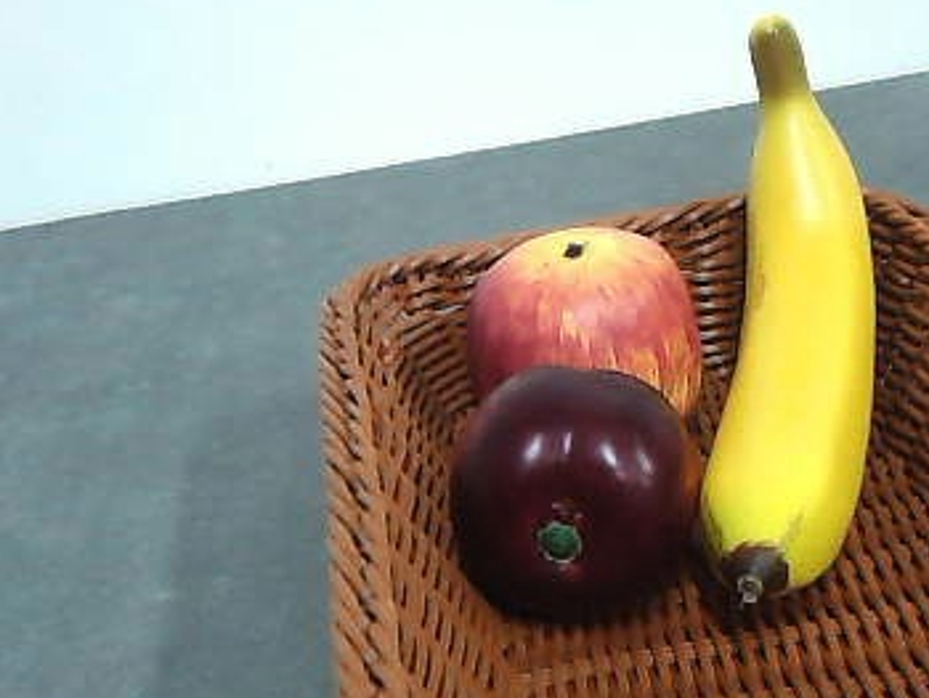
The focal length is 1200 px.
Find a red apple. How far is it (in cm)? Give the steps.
Pixel: (582, 295)
Edge pixels: (471, 305), (696, 326)
Size in pixels = √((696 − 471)² + (326 − 305)²) = 226 px
True size ≈ 6.6 cm
Depth = focal length × true size ÷ size in pixels = 1200 × 6.6 ÷ 226 = 35.0 cm
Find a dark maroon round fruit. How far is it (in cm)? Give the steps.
Pixel: (577, 476)
Edge pixels: (554, 616), (592, 370)
Size in pixels = √((592 − 554)² + (616 − 370)²) = 249 px
True size ≈ 6.3 cm
Depth = focal length × true size ÷ size in pixels = 1200 × 6.3 ÷ 249 = 30.4 cm
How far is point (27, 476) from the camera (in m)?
0.436
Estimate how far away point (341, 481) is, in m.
0.292
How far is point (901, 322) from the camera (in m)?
0.370
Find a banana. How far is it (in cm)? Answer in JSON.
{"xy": [781, 476], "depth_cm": 29.1}
